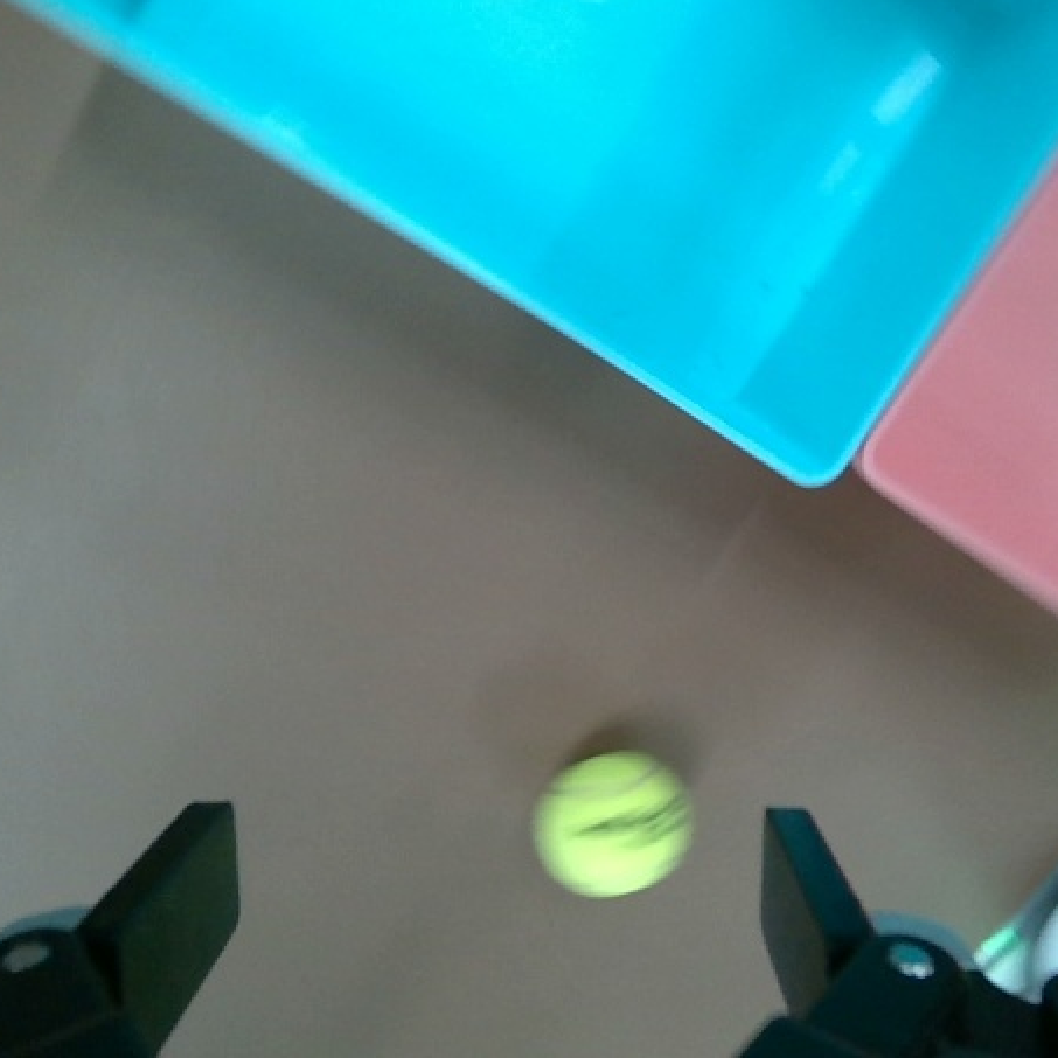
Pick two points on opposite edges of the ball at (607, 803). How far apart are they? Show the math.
Real size ~ 7.0 cm
Edge pixels: (595, 755), (629, 893)
Size in pixels = sqrt((629 - 595)**2 + (893 - 755)**2) = 142 px
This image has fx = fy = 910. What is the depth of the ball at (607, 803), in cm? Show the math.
Depth = focal length * real size / size in pixels = 910 * 7.0 / 142 = 44.9 cm
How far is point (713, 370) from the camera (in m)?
0.430
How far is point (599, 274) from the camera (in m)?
0.408
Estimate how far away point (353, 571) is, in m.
0.429
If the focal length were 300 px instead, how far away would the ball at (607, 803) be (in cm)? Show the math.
Depth = focal length * real size / size in pixels = 300 * 7.0 / 142 = 14.8 cm
